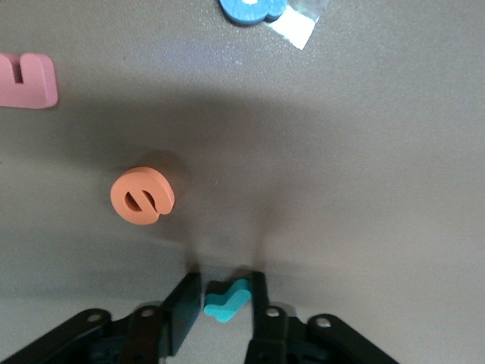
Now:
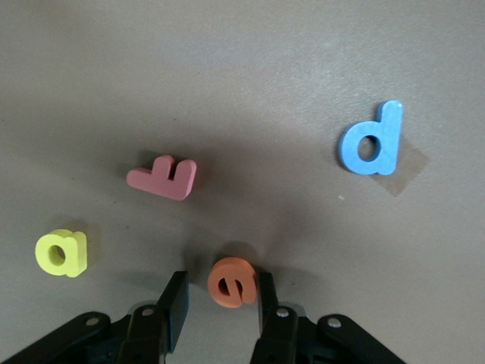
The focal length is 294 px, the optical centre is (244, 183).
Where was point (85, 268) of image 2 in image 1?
out of view
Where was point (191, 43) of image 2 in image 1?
out of view
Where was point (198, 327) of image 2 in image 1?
[126, 256]
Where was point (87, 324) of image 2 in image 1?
on the gripper
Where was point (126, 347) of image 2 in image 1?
on the gripper
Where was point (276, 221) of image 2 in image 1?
[172, 110]
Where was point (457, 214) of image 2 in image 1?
[374, 52]
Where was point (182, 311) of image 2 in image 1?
on the gripper
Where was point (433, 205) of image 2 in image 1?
[346, 47]
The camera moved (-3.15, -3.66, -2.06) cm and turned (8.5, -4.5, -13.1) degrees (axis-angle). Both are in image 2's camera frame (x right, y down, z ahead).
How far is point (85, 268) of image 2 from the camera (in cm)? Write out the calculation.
Same point in image 1: out of view, so can't triangulate
Estimated depth ≈ 16.4 cm
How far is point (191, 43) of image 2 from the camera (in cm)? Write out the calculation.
Same point in image 1: out of view, so can't triangulate
Estimated depth ≈ 13.7 cm
